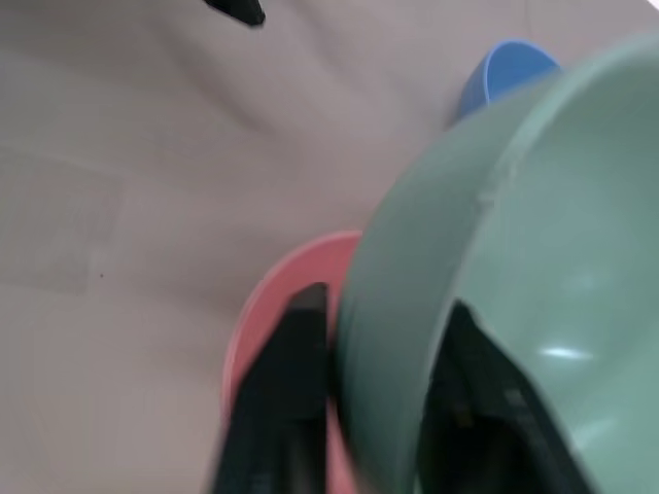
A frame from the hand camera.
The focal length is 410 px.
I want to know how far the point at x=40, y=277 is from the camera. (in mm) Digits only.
172
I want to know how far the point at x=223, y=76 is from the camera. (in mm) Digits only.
234
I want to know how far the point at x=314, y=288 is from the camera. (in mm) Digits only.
88
